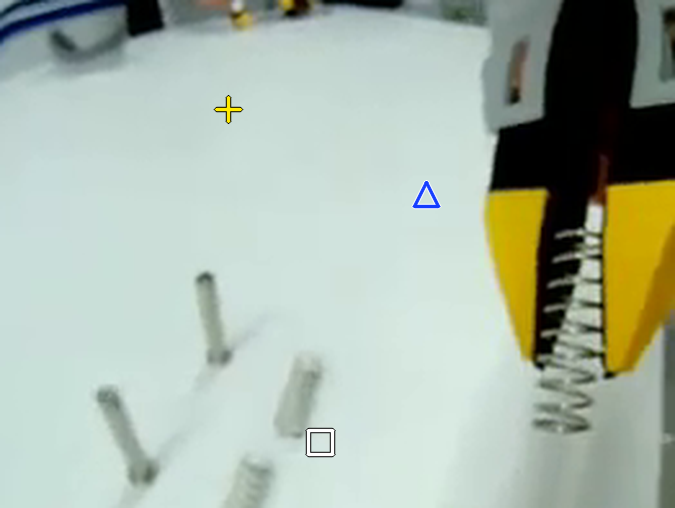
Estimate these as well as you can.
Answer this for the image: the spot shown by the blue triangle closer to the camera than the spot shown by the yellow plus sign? Yes
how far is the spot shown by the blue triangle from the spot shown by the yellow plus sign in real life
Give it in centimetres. 35.0
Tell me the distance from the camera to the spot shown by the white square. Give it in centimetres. 27.2
